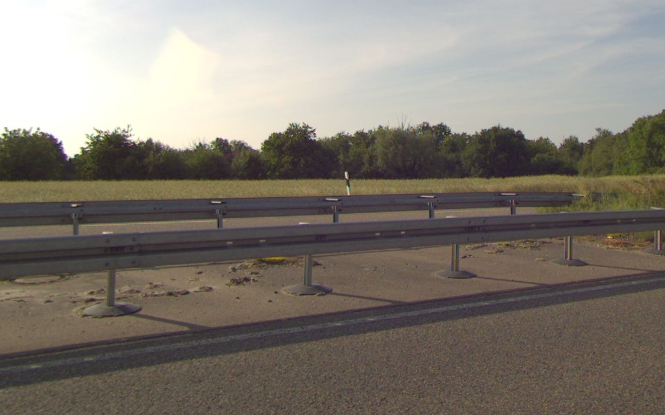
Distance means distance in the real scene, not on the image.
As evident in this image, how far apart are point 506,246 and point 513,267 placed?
5.31 ft

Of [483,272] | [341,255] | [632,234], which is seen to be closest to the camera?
[483,272]

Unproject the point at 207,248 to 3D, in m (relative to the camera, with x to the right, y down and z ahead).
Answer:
(-1.16, 0.36, 6.01)

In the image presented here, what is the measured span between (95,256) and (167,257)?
0.61 meters

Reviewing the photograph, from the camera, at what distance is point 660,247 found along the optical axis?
9372 millimetres

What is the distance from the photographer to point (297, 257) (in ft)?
22.5

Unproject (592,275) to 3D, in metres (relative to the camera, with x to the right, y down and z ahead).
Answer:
(3.10, 0.78, 7.45)

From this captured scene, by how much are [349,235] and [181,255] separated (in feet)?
5.82

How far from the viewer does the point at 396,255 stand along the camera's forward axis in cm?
867

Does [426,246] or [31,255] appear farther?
[426,246]

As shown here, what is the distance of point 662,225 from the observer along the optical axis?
10.2m

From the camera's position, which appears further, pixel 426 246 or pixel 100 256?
pixel 426 246

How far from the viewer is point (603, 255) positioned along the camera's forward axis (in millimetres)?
8759

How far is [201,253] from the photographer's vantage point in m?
5.98

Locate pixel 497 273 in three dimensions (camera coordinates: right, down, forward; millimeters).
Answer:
(1923, 737, 7351)

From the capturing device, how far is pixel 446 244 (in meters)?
7.84

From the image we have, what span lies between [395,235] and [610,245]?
4.50 meters

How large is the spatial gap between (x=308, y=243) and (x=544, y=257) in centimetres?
384

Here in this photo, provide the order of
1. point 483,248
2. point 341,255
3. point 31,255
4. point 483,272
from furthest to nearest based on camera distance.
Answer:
1. point 483,248
2. point 341,255
3. point 483,272
4. point 31,255

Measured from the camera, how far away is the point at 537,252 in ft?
29.3

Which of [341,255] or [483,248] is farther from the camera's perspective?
[483,248]

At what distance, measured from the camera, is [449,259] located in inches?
307

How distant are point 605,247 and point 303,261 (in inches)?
184
